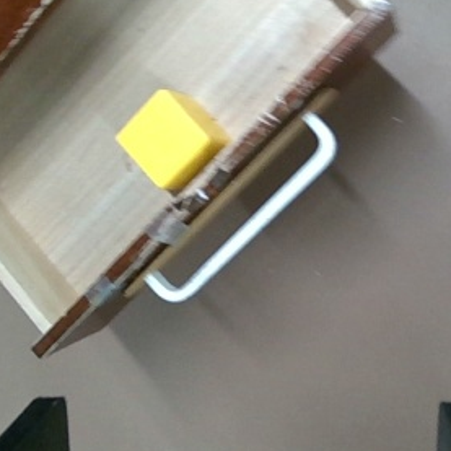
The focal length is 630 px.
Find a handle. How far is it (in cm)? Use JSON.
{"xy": [316, 165], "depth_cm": 41.6}
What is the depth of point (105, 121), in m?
0.484
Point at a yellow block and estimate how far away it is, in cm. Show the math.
Location: (171, 137)
Edges: (141, 107), (201, 167)
Span in pixels = √((201 − 141)² + (167 − 107)²) = 85 px
Actual span ≈ 5.8 cm
Distance = focal length × actual span ÷ span in pixels = 630 × 5.8 ÷ 85 = 43.0 cm
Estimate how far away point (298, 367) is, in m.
0.567
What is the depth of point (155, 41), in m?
0.473
